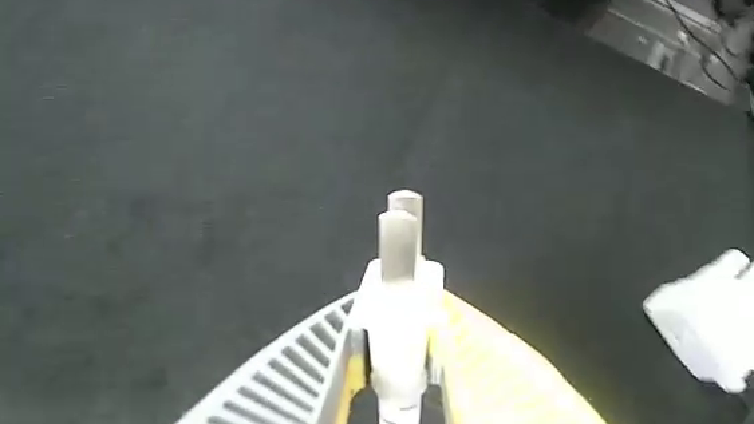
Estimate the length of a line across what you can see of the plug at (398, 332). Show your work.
Actual size ≈ 1.5 cm
Edge pixels: (350, 325), (427, 337)
Size in the image = √((427 − 350)² + (337 − 325)²) = 78 px
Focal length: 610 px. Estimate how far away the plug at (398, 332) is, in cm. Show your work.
Depth = focal length × actual size / size in the image = 610 × 1.5 / 78 = 11.7 cm
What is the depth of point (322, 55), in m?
0.33
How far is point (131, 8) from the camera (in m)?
0.31
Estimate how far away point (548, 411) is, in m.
0.09
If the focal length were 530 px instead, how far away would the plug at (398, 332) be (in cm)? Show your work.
Depth = focal length × actual size / size in the image = 530 × 1.5 / 78 = 10.2 cm
